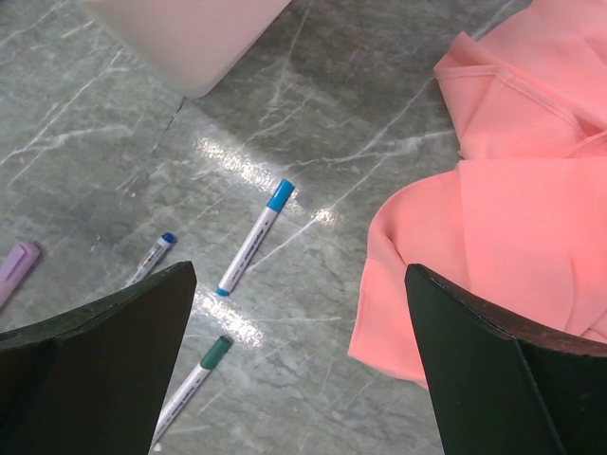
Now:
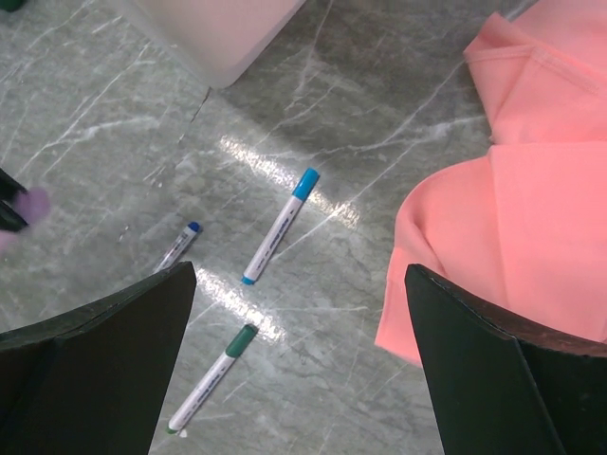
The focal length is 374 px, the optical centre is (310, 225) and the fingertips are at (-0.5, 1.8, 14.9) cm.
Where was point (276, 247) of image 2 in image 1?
[251, 258]
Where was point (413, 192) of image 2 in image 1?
[385, 205]
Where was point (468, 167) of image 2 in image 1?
[437, 180]
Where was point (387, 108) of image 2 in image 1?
[360, 121]
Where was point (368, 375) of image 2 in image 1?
[342, 385]
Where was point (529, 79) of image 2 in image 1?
[494, 97]
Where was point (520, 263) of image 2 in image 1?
[484, 274]
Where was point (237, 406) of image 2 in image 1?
[212, 418]
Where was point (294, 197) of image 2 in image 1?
[269, 208]
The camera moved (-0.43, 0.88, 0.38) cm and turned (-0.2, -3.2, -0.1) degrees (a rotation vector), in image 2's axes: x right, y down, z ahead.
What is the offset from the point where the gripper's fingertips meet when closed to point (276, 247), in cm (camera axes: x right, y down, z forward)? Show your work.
In image 1: (251, 258)
Lens distortion: small
Without the rotation = (251, 258) rotated by (0.2, 3.2, 0.1) degrees = (272, 256)
Parallax in y = 256 - 247 = 9 px, too small to triangulate
Depth: about 35.0 cm
Right of the camera = (x - centre x) * depth / focal length = (276 - 310) * 35.0 / 374 = -3.2 cm
Down from the camera = (y - centre y) * depth / focal length = (247 - 225) * 35.0 / 374 = 2.1 cm
Offset = (right, down, depth) - fingertips = (-3.2, 2.1, 35.0) - (-0.5, 1.8, 14.9) = (-2.7, 0.3, 20.1) cm
If I closed now, would that point be between the fingertips? no
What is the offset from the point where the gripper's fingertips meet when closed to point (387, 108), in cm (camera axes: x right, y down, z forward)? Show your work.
In image 1: (360, 121)
Lens distortion: small
Without the rotation = (360, 121) rotated by (0.2, 3.2, 0.1) degrees = (382, 119)
Parallax in y = 119 - 108 = 11 px
Pixels from centre = 119 - 225 = -106 px
Depth = (focal length * move down - pixels from centre * move ahead) / parallax = (374 * 0.88 - (-106) * 0.38) / 11 = (329.12 - (-40.28)) / 11 = 369.4 / 11 = 33.6 cm
Right of the camera = (x - centre x) * depth / focal length = (387 - 310) * 33.6 / 374 = 6.9 cm
Down from the camera = (y - centre y) * depth / focal length = (108 - 225) * 33.6 / 374 = -10.5 cm
Offset = (right, down, depth) - fingertips = (6.9, -10.5, 33.6) - (-0.5, 1.8, 14.9) = (7.4, -12.3, 18.7) cm
If I closed now, would that point be between the fingertips? no
